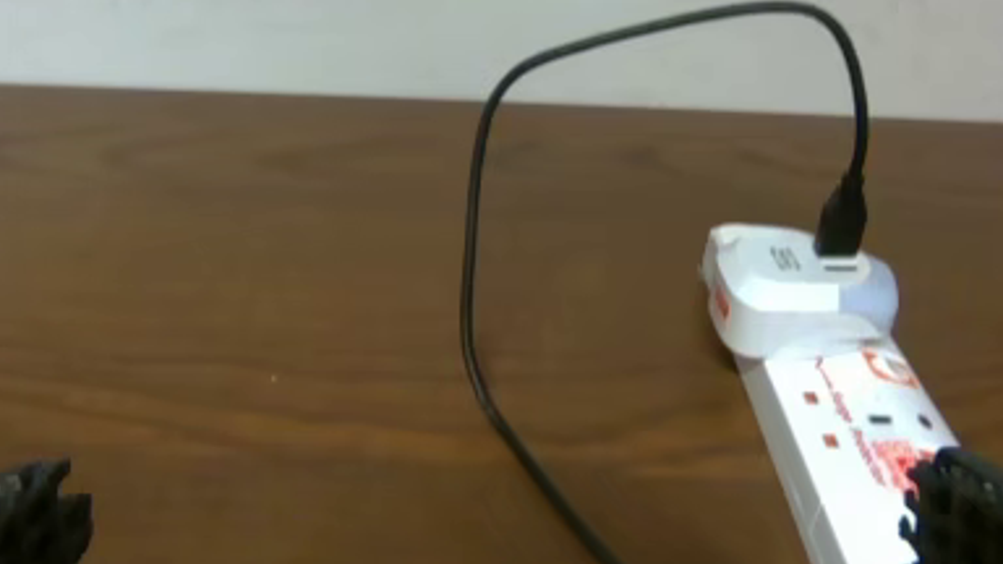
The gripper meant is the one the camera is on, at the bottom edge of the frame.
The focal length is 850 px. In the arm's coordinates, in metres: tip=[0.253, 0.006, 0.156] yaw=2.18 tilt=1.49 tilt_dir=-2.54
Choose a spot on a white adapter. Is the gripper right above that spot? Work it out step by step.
White adapter: pixel (803, 309)
Spot straight below the gripper: below the picture
Offset right in the picture ~ 0.127 m
Offset up in the picture ~ 0.205 m
Picture right, in the arm's axes = (cos(yaw), sin(yaw)) = (cos(2.18), sin(2.18)) = (-0.572, 0.820)
Picture up, in the arm's axes = (-sin(yaw), cos(yaw)) = (-0.820, -0.572)
Move = offset right * picture right + offset up * picture up = 0.127 * (-0.572, 0.820) + 0.205 * (-0.820, -0.572) = (-0.241, -0.013) m
New position = tip + move = (0.253, 0.006) + (-0.241, -0.013) = (0.012, -0.007) m
Distance to move = sqrt((-0.241)**2 + (-0.013)**2) = 0.241 m
Lined up (within 0.02 m)? 0.241 >= 0.02, so no
